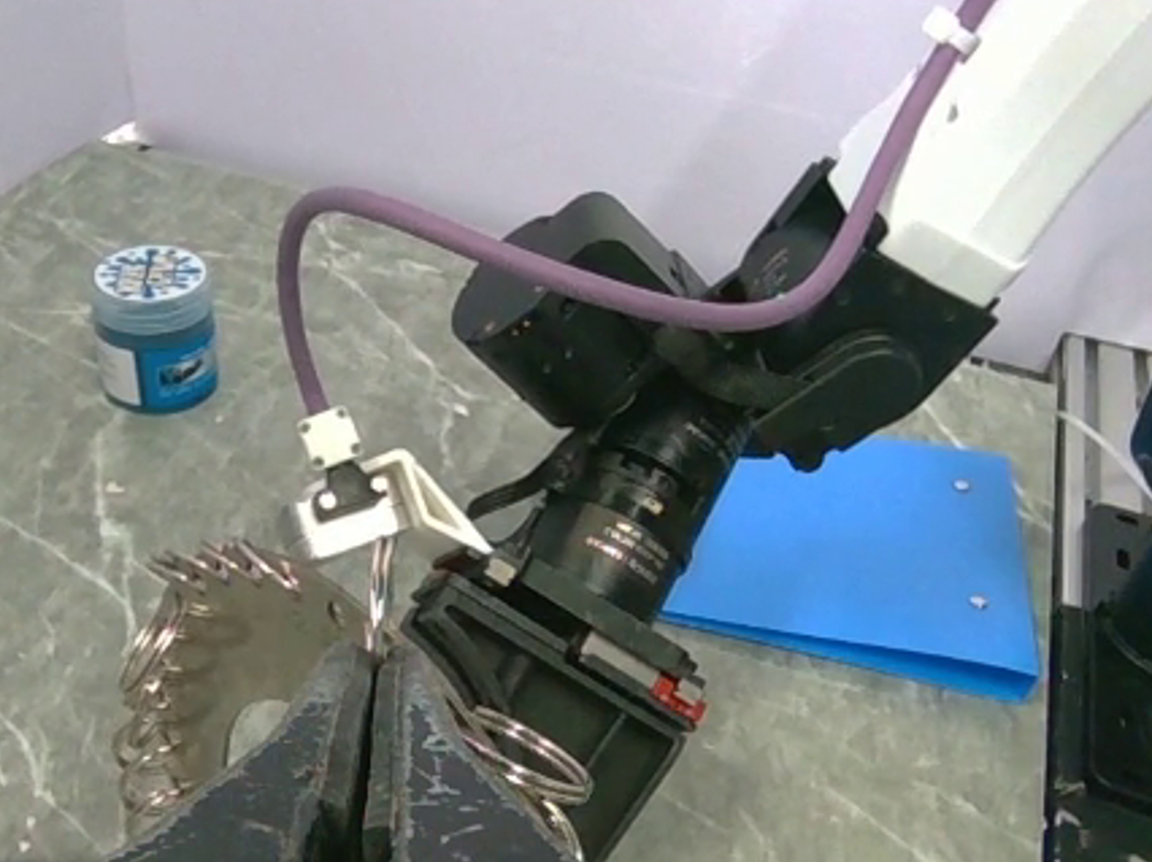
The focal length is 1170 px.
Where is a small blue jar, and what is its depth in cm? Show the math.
Position in the image: (150, 306)
Edges: (154, 247), (154, 412)
Apparent size = 412 - 247 = 165 px
Actual size ~ 8.8 cm
Depth = focal length * actual size / apparent size = 1170 * 8.8 / 165 = 62.4 cm
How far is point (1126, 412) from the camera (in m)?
0.69
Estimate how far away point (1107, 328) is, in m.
0.75
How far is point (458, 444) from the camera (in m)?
0.64
